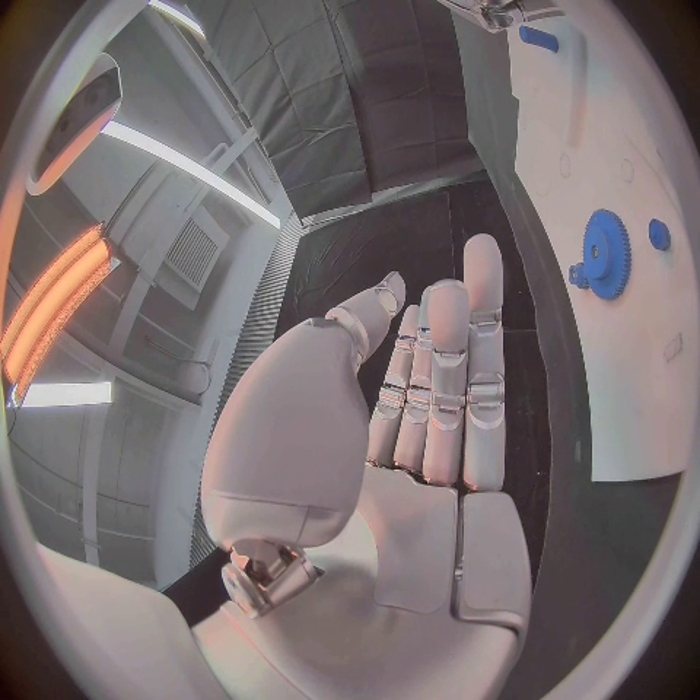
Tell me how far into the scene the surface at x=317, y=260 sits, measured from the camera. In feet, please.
4.1 ft
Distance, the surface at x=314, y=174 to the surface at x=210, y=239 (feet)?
4.3 ft
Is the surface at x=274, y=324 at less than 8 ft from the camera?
Yes
